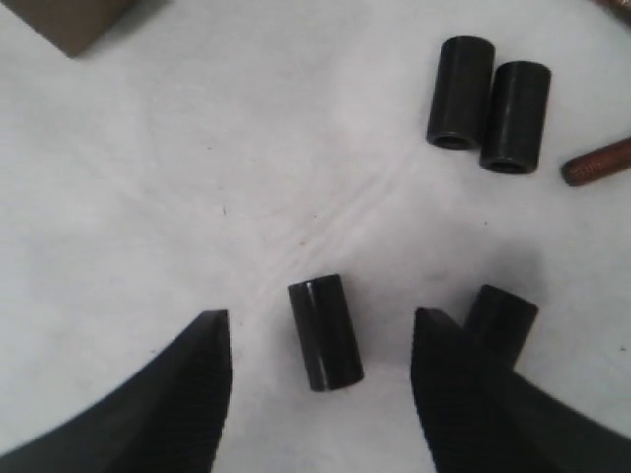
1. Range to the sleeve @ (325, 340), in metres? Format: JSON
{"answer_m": 0.15}
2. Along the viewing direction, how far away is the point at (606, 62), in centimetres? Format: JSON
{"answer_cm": 17}
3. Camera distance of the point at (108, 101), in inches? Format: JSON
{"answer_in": 7}
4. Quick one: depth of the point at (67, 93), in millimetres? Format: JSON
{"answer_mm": 180}
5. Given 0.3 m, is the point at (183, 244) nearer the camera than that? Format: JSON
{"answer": true}
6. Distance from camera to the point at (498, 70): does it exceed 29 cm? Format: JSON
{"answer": false}
